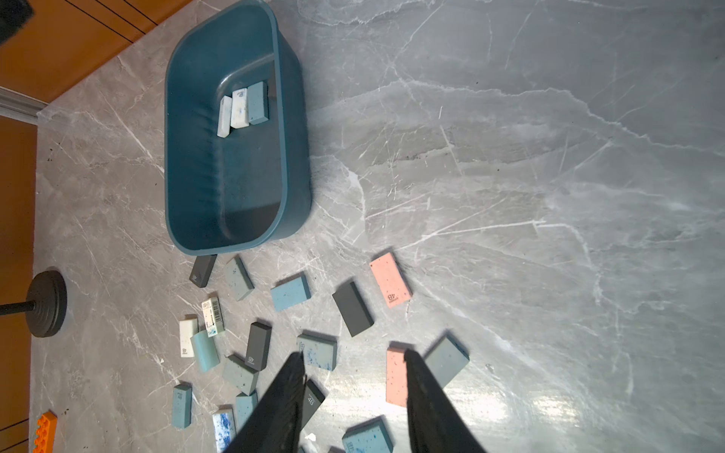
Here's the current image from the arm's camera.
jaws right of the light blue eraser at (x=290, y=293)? Yes
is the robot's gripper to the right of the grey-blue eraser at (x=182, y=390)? Yes
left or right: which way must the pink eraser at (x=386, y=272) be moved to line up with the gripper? Left
